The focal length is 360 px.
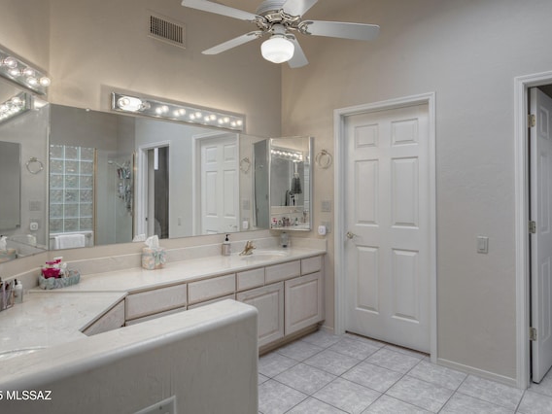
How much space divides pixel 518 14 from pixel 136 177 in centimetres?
297

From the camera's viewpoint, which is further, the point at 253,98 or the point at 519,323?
the point at 253,98

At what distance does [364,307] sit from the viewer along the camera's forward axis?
346 cm

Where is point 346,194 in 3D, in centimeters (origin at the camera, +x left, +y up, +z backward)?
(-70, 12, -354)

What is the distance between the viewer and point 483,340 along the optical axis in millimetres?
2675

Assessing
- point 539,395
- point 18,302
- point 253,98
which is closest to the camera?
point 18,302

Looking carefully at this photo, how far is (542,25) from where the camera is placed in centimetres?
241

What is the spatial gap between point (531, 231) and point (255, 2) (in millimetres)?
2940

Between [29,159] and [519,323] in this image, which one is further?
[519,323]

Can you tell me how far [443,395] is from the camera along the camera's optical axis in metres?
2.44

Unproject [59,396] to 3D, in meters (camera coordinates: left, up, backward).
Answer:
(0.34, -0.30, -0.56)

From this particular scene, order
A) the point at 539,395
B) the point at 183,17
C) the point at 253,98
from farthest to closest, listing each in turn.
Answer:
1. the point at 253,98
2. the point at 183,17
3. the point at 539,395

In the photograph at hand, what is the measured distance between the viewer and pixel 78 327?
4.99 ft

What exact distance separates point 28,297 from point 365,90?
300cm

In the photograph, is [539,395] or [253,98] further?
[253,98]

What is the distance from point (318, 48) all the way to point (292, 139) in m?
0.95

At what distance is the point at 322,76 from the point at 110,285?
273 centimetres

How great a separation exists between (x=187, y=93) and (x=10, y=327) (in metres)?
2.16

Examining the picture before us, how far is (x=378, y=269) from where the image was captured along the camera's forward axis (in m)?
3.35

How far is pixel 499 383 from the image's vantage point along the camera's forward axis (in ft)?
8.47

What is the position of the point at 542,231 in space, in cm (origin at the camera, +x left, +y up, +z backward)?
(-199, -18, -266)

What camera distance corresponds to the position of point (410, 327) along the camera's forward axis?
3.16m

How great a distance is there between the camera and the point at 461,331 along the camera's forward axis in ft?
9.12
